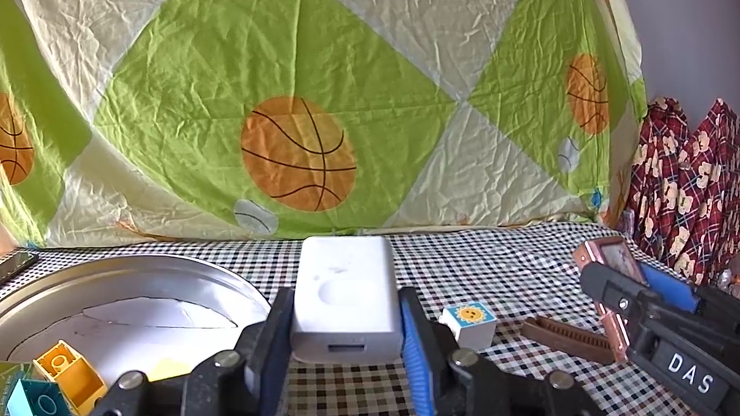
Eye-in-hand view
Checking: how far is the white charger block at pixel (348,309) from my camera right now, in mm? 105 millimeters
Checking: how far is the brown comb from my camera right now, in mm? 225 millimeters
Checking: how far is the yellow toy brick at pixel (85,380) from my camera right now, in mm? 144 millimeters
Checking: how far is the basketball-print sheet at pixel (187,41) from my camera right now, in mm? 350 millimeters
Width of the white charger block at pixel (348,309) greater than 80 millimeters? no
How far apart are the yellow toy brick at pixel (85,380) and the basketball-print sheet at pixel (187,41) in real space, point to point, in mm? 395 millimeters
Determine the distance from the brown comb at pixel (568,338) to the white charger block at pixel (348,309). Measure in mm. 243 millimeters
